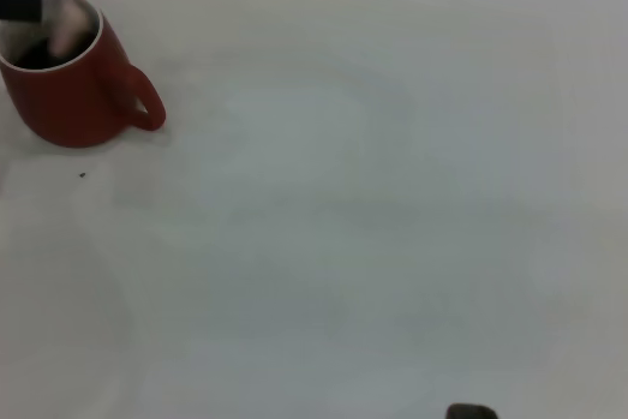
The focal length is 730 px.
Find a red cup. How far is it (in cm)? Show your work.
Pixel: (77, 103)
Edges: (11, 98), (128, 60)
Apparent size = √((128 - 11)² + (98 - 60)²) = 123 px
Physical size ≈ 7.9 cm
Depth = focal length × physical size / apparent size = 730 × 7.9 / 123 = 46.9 cm
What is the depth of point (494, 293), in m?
0.466
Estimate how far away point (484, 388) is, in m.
0.436
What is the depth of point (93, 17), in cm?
49.0
